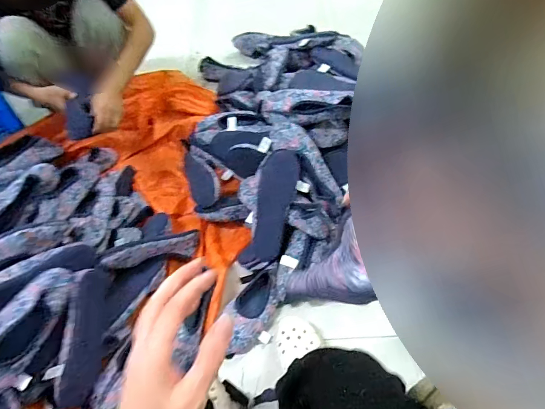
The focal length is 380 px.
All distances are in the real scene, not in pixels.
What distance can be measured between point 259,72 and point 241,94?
0.080 meters

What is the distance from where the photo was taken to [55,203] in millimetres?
850

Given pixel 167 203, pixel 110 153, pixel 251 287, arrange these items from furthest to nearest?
pixel 110 153, pixel 167 203, pixel 251 287

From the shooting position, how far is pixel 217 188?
95.6cm

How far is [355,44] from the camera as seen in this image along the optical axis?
4.096 ft

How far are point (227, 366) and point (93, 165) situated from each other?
1.948 feet

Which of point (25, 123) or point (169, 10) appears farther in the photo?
point (169, 10)

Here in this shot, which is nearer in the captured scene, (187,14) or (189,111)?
(189,111)

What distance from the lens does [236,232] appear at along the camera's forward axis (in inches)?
40.56

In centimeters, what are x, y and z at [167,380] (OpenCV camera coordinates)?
(-7.5, 12.5, 27.0)

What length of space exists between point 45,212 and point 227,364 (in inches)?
20.33

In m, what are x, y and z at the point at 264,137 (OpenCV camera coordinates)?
(-0.022, -0.170, 0.962)

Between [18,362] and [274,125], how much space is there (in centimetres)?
72.0

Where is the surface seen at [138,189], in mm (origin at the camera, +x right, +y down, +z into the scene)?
(-374, -41, 1052)

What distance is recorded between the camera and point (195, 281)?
0.308 metres

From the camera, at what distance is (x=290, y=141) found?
3.006 ft

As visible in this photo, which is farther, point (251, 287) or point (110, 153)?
point (110, 153)

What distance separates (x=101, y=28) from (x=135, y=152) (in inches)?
13.35

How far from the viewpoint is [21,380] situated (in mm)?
694

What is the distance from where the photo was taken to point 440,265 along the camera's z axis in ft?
2.664

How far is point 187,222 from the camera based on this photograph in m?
1.015

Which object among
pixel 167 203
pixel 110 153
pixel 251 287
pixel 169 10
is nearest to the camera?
pixel 251 287

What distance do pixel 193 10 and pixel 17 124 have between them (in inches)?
32.17
